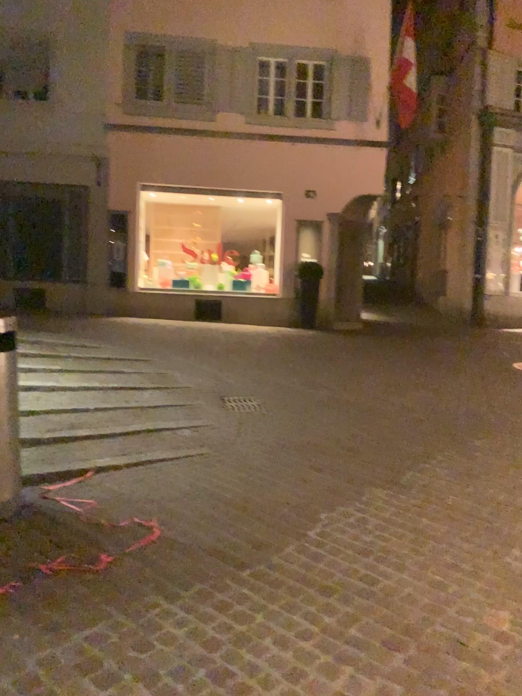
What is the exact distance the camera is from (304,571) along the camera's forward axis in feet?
9.53

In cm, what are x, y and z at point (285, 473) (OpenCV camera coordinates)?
(18, 96, 419)

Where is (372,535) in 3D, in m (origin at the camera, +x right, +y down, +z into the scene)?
(0.64, 1.10, 3.27)

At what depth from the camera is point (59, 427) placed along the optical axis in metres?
4.76

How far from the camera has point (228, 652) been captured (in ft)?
7.57

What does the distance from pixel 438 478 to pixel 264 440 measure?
4.73 ft

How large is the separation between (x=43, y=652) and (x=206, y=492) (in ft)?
5.33

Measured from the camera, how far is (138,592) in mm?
2721

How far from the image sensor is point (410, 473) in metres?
4.18

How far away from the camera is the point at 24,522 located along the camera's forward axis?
134 inches

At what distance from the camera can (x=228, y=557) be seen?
9.96ft

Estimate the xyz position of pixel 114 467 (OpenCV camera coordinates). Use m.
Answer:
(-1.06, 0.92, 4.20)

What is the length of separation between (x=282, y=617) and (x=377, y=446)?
2410mm

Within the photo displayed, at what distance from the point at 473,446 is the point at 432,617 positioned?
2.40 meters

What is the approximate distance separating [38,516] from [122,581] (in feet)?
3.03

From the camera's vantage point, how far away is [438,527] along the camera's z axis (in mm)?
3371

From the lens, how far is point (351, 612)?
257 cm
